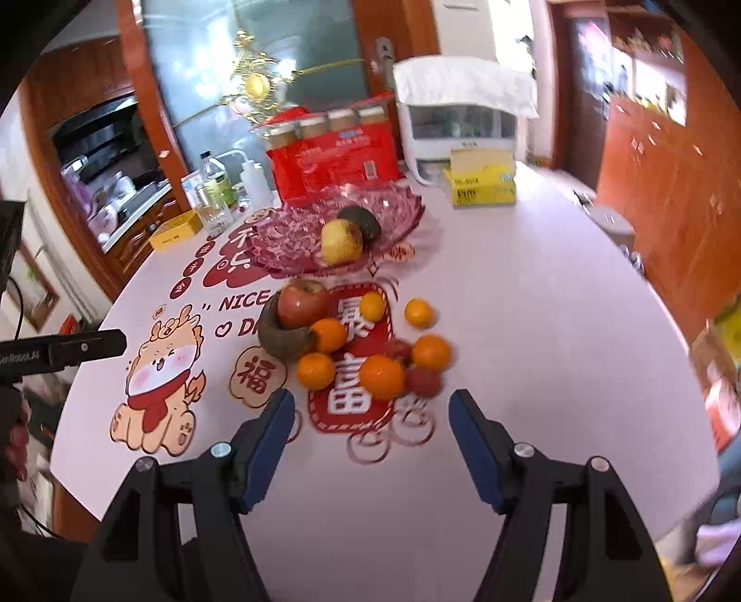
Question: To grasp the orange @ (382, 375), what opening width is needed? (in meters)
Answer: 0.042

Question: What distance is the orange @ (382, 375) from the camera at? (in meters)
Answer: 0.250

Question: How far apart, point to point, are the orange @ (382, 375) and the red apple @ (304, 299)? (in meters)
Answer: 0.128

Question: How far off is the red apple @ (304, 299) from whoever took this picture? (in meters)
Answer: 0.313

